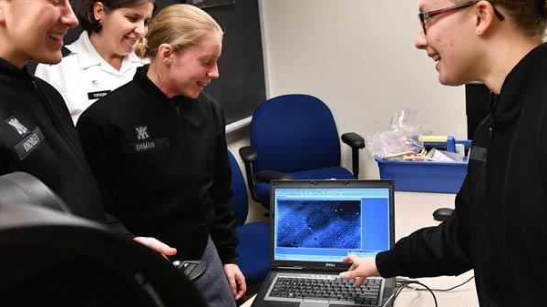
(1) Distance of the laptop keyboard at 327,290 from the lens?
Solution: 164.9 centimeters.
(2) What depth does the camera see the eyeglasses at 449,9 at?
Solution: 139.1 centimeters.
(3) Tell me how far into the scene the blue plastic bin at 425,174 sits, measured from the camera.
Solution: 234.9 centimeters.
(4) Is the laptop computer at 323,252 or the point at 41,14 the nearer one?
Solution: The point at 41,14.
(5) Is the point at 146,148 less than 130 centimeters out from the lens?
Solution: No.
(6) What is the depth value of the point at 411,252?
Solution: 153.0 centimeters.
